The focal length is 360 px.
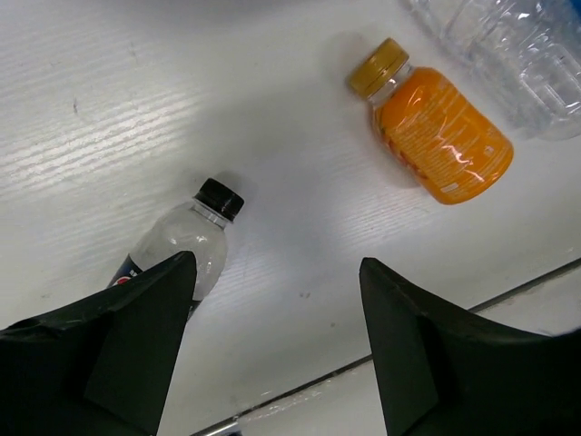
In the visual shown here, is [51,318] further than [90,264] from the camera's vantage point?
No

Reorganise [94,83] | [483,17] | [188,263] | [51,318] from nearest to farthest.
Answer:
1. [51,318]
2. [188,263]
3. [94,83]
4. [483,17]

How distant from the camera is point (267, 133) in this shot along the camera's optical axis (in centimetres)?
25.4

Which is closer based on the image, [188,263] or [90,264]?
[188,263]

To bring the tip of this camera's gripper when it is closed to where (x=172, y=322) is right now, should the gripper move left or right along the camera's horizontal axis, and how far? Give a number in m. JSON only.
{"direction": "left", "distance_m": 0.035}

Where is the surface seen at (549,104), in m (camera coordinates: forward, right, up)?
(0.257, 0.189, 0.085)

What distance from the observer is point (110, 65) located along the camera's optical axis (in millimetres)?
221

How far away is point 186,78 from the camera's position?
233mm

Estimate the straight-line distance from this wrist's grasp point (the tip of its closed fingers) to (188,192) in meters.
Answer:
0.127

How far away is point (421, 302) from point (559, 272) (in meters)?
0.354

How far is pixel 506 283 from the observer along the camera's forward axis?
0.343 metres

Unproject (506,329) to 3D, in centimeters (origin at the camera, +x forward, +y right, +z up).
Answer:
(7.6, 4.6, -2.3)

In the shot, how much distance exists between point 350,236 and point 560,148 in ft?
0.697

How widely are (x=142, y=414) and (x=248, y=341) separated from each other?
196mm

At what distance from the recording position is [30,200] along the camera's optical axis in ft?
0.747

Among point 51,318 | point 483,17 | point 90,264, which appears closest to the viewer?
point 51,318

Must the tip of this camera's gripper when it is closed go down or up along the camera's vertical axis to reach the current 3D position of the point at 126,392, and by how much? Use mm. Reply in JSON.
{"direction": "down", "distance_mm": 27}

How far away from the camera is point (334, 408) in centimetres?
32.4

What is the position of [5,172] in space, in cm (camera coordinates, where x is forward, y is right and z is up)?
(22.1, -17.8, 3.1)

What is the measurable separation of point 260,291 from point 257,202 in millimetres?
72

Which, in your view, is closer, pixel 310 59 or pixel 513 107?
pixel 310 59

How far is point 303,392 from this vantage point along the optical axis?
1.025 feet

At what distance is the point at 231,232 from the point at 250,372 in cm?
12.3

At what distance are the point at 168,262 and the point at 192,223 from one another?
103 millimetres

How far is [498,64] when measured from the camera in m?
0.277

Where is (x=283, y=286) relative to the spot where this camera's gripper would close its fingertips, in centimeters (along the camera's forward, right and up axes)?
(13.7, 0.1, -3.6)

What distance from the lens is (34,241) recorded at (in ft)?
0.768
